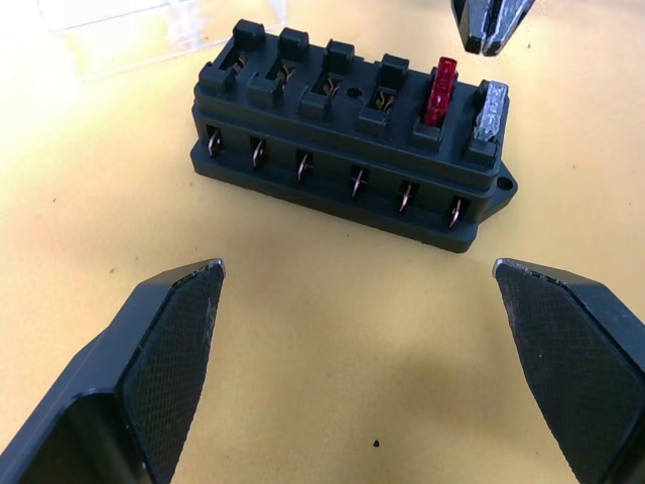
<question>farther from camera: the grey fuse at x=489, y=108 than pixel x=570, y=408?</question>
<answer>yes</answer>
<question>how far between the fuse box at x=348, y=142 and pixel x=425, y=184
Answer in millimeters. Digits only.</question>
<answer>25</answer>
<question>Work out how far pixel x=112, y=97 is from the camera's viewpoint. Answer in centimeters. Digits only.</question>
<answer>14.7</answer>
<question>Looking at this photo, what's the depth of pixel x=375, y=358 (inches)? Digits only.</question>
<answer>4.1</answer>
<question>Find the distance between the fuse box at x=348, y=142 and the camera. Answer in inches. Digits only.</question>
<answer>4.4</answer>
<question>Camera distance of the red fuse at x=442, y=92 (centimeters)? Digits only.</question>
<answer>11.4</answer>
